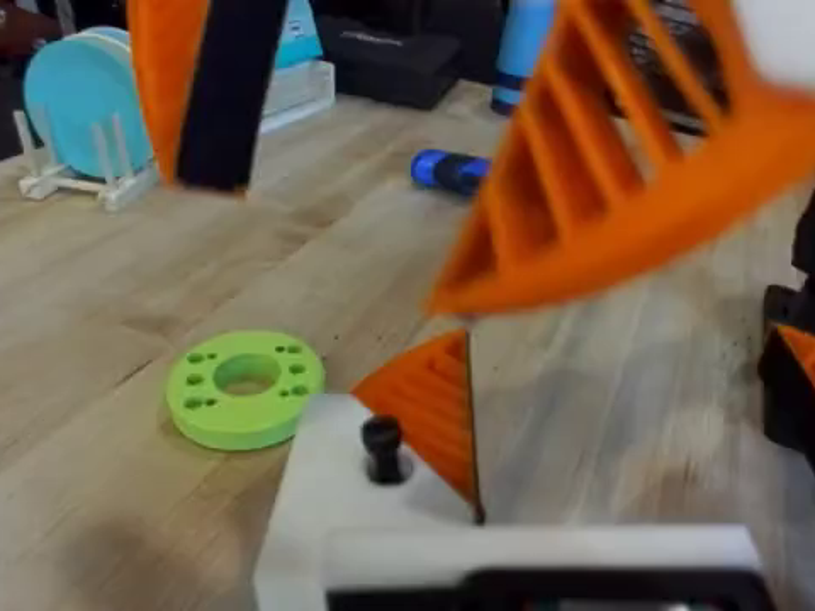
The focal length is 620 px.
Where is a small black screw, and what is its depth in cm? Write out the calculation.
Location: (381, 450)
Edges: (379, 414), (385, 483)
Span in the image = √((385 − 379)² + (483 − 414)²) = 69 px
Real span ≈ 1.5 cm
Depth = focal length × real span / span in the image = 620 × 1.5 / 69 = 13.5 cm
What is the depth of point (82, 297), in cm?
44.4
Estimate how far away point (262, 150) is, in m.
0.680
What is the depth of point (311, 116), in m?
0.779
